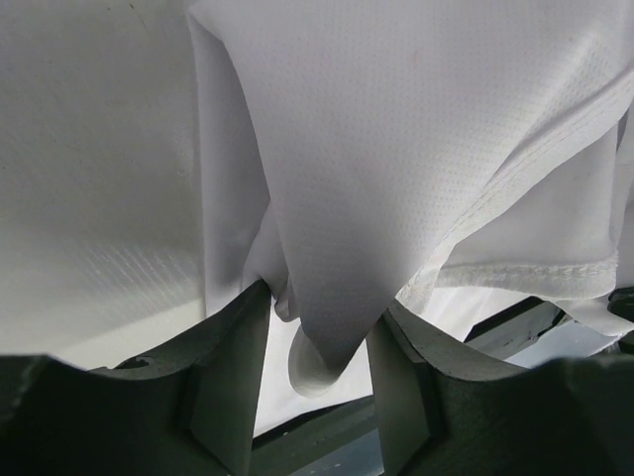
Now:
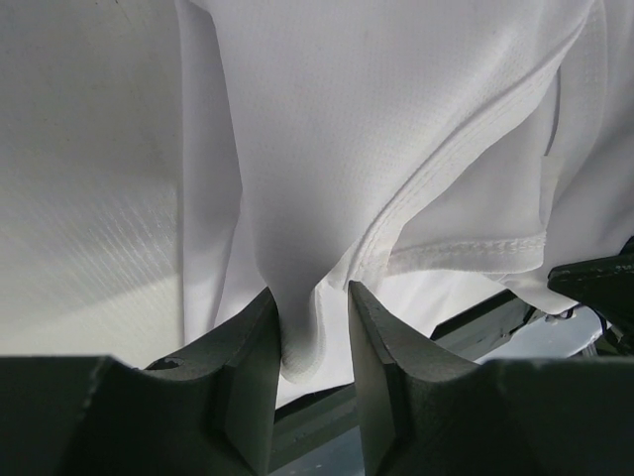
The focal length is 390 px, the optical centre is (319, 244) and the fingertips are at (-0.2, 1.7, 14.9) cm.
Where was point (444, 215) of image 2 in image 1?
[499, 234]
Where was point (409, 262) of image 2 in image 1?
[459, 278]
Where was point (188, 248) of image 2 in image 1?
[210, 277]
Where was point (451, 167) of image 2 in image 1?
[512, 187]
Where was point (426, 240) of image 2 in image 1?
[479, 259]
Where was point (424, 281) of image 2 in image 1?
[457, 291]
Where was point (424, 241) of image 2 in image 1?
[477, 260]
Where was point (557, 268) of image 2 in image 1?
[621, 290]
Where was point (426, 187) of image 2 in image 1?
[482, 210]
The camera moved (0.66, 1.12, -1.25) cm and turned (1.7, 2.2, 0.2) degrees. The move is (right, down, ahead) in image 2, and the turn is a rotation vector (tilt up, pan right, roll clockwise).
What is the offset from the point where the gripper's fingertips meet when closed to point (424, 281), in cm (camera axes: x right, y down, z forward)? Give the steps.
In image 1: (457, 291)
Lens distortion: small
Corrected for the turn = (457, 291) rotated by (-1.7, -2.2, -0.2) degrees = (441, 302)
Shift in y = 302 - 281 = 21 px
Pixels from centre = 302 - 244 = 58 px
Depth = (focal length * move down - pixels from centre * move ahead) / shift = (390 * 1.12 - 58 * (-1.25)) / 21 = (436.8 - (-72.5)) / 21 = 509.3 / 21 = 24.3 cm
Right of the camera = (x - centre x) * depth / focal length = (424 - 319) * 24.3 / 390 = 6.5 cm
Down from the camera = (y - centre y) * depth / focal length = (281 - 244) * 24.3 / 390 = 2.3 cm
From the fingertips = (right, down, depth) - fingertips = (6.5, 2.3, 24.3) - (-0.2, 1.7, 14.9) = (6.7, 0.6, 9.4) cm
Between the fingers? no
